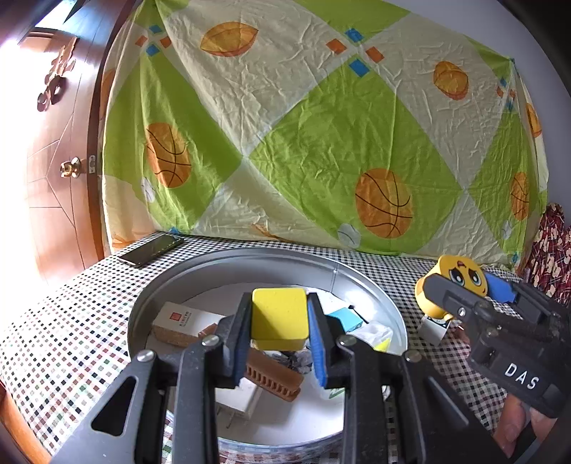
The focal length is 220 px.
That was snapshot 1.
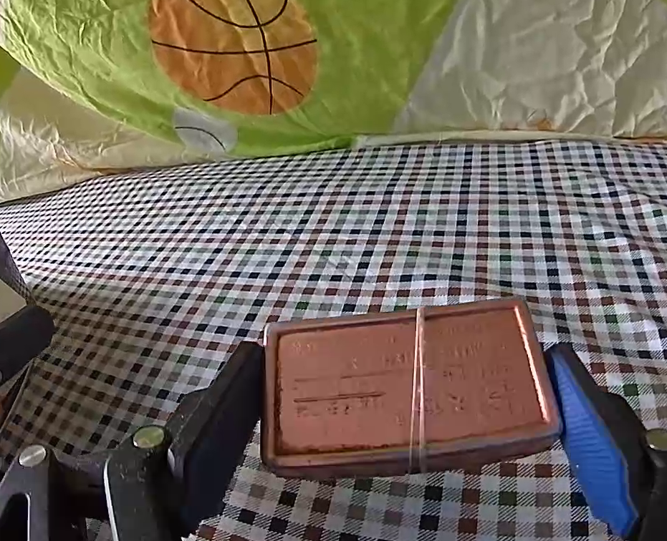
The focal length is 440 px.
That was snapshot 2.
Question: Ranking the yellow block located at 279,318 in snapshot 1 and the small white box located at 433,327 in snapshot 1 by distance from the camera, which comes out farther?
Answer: the small white box

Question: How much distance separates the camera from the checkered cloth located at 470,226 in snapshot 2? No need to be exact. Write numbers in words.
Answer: two hundred seventy-three millimetres

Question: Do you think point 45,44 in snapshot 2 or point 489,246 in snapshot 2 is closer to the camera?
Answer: point 489,246 in snapshot 2

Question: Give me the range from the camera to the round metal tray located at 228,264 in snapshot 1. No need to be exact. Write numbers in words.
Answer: three hundred seven millimetres

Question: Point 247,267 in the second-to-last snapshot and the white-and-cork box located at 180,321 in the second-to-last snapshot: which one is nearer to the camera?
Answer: the white-and-cork box located at 180,321 in the second-to-last snapshot

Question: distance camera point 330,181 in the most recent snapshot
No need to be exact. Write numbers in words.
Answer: three hundred fifty-seven millimetres

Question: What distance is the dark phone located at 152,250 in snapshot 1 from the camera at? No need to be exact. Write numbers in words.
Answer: four hundred fifteen millimetres

